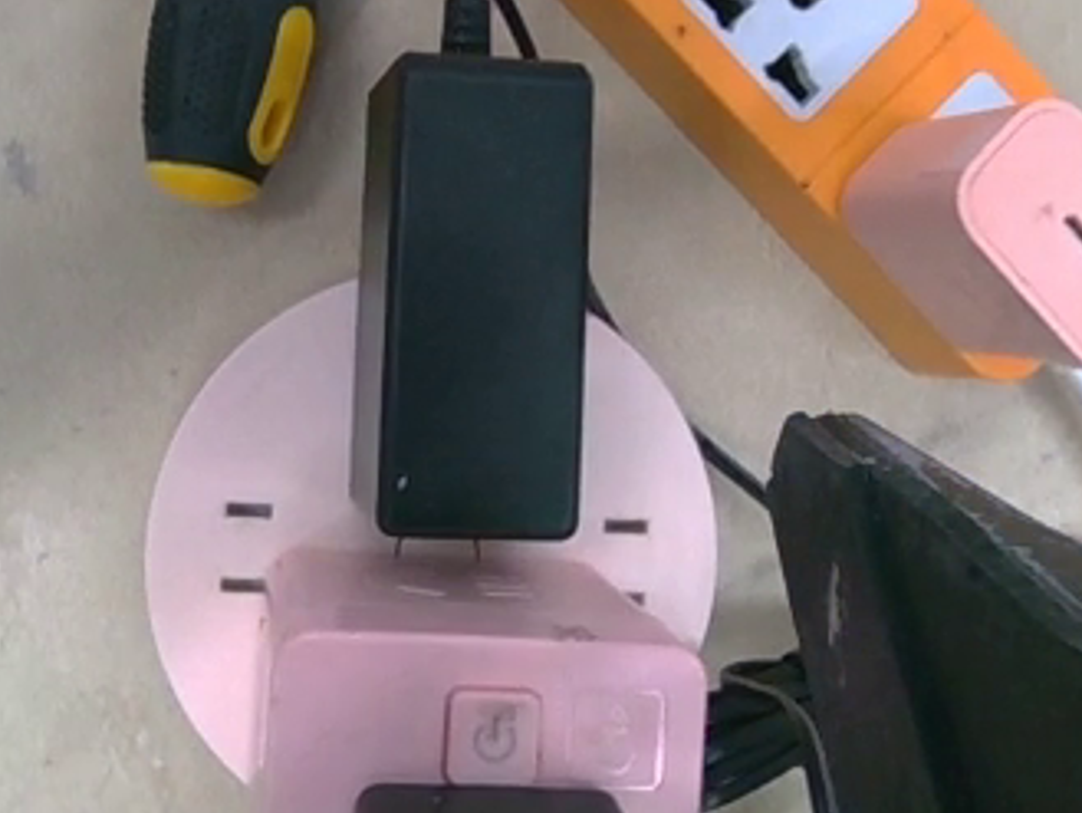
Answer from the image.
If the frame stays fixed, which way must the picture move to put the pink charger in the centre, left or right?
Left.

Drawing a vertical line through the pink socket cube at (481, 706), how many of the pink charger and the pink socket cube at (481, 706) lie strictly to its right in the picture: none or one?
One.

